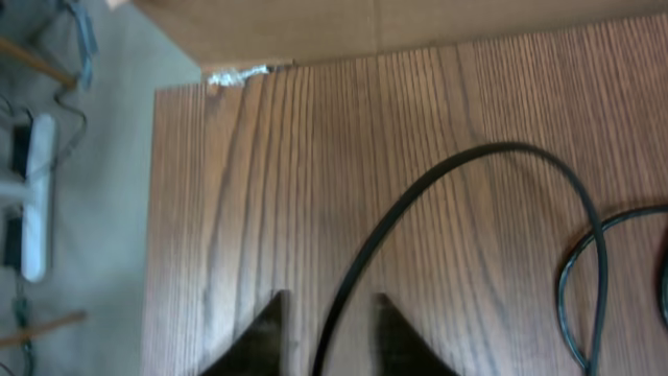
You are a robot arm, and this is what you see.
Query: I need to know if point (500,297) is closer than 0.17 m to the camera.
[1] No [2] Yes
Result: 1
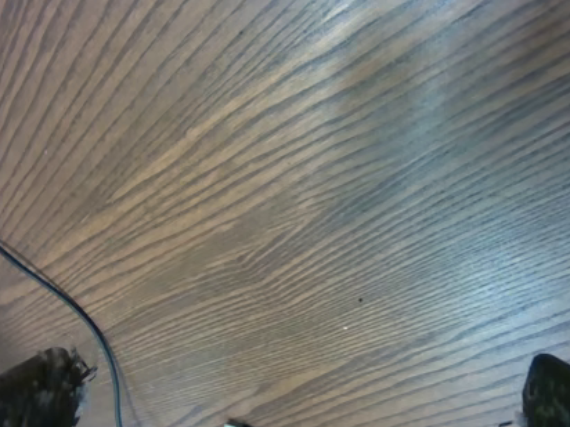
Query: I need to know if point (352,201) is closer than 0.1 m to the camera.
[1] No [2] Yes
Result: 1
